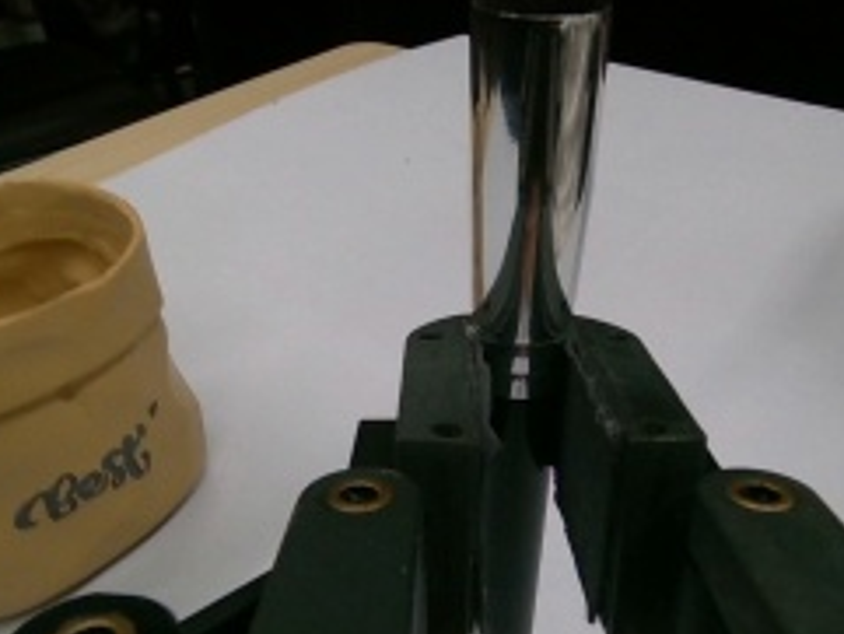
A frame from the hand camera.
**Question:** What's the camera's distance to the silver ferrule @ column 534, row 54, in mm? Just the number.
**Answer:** 74

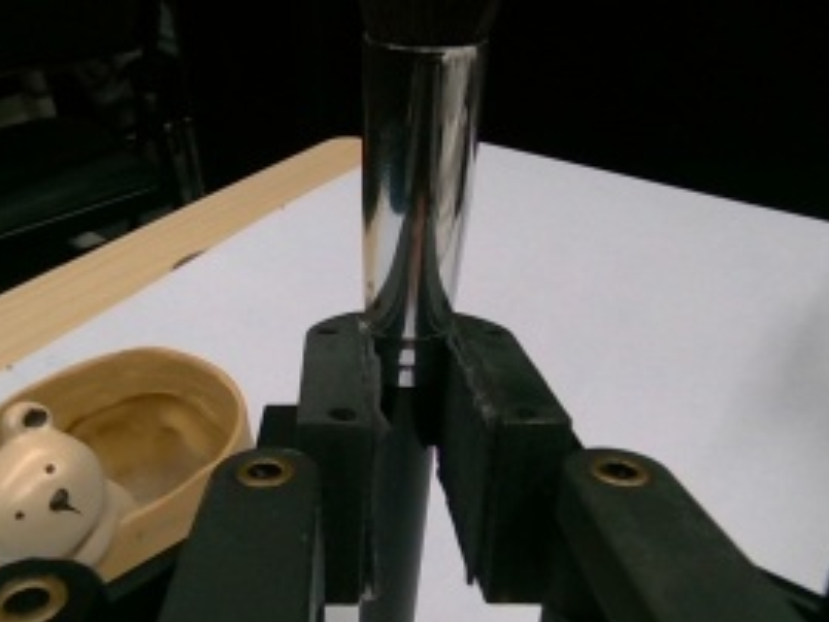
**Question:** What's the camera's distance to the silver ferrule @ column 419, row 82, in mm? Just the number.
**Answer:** 75

